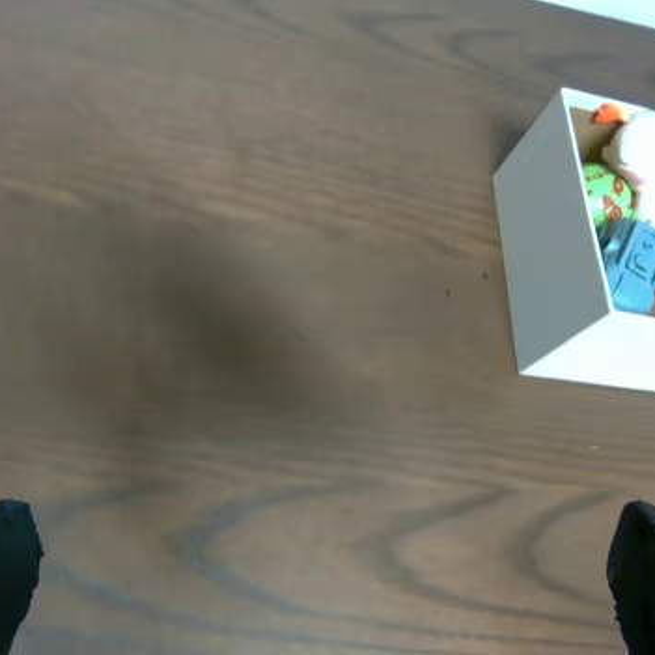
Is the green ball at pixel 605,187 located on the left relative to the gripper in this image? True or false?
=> false
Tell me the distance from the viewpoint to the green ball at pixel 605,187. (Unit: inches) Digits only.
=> 17.6
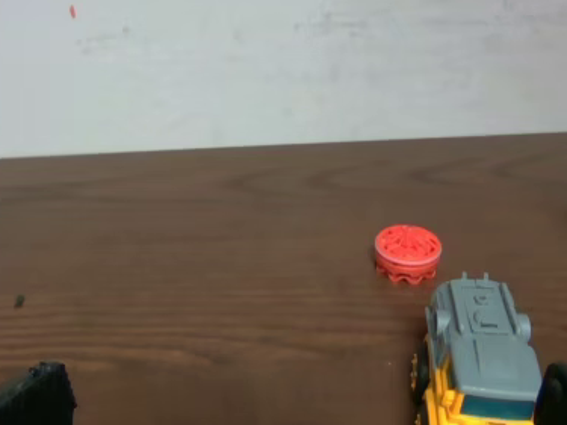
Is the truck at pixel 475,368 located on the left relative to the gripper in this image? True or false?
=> false
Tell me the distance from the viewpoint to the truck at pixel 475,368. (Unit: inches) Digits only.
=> 8.9
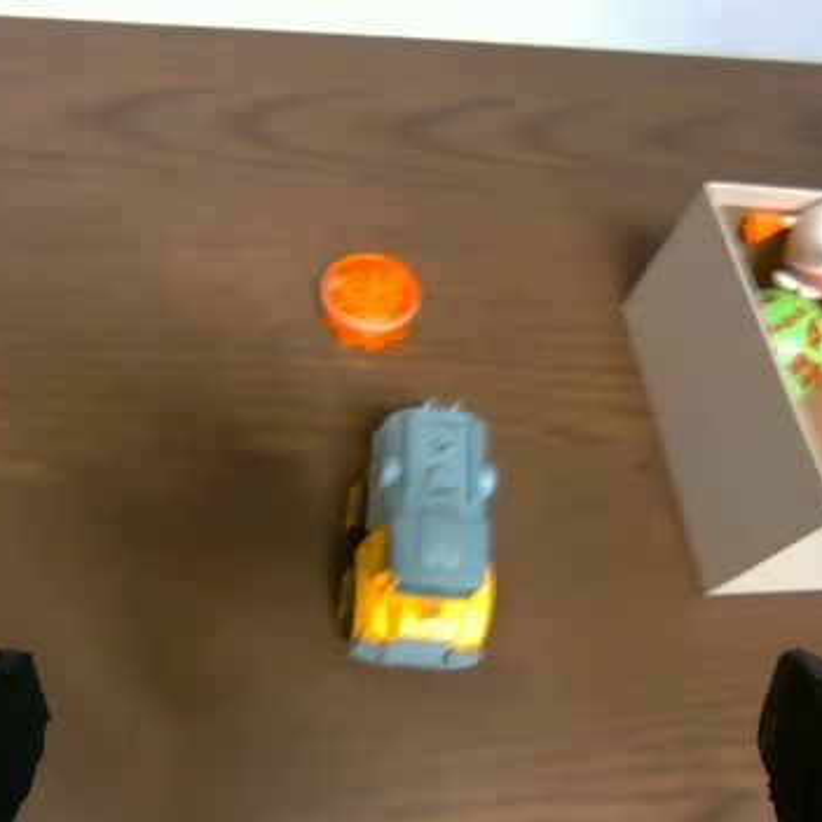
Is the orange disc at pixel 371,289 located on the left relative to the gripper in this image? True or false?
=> true
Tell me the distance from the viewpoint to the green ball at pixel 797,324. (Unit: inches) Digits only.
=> 15.6
